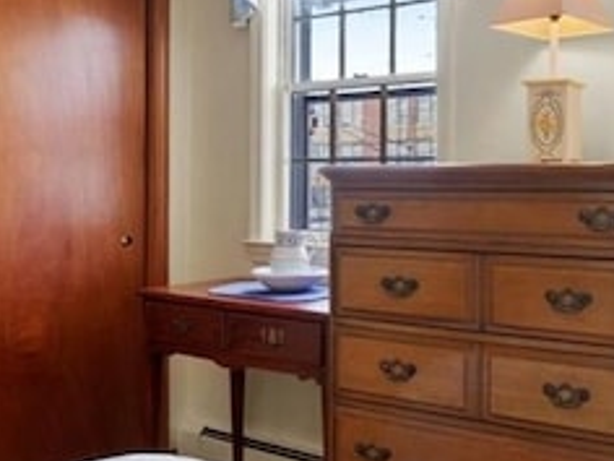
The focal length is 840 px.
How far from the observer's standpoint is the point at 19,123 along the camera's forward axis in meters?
3.27

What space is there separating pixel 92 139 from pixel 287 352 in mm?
1328

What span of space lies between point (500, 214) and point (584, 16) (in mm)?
680

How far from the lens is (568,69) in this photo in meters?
2.53

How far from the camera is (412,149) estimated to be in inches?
120

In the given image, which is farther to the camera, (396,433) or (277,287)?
(277,287)

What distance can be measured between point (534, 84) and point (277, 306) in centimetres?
105

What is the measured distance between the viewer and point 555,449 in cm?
199

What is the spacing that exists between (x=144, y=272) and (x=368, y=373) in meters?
1.55

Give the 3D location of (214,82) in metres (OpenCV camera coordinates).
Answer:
(-0.36, -0.63, 3.67)

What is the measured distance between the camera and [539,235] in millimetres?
1989

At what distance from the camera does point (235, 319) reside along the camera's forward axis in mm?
2820

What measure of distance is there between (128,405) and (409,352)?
1.72 metres

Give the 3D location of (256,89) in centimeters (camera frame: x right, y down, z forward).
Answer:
(-18, -57, 348)

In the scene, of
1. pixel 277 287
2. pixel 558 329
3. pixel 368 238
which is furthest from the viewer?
pixel 277 287

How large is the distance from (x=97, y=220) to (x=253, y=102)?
752mm

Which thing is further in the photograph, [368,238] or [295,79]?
[295,79]

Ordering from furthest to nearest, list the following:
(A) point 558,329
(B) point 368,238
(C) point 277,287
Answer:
(C) point 277,287
(B) point 368,238
(A) point 558,329

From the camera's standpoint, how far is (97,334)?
354 cm

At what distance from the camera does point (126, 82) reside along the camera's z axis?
357 cm

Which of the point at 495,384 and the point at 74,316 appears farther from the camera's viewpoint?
the point at 74,316

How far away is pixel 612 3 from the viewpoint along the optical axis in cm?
240

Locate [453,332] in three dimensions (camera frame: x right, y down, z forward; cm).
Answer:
(39, 26, 217)
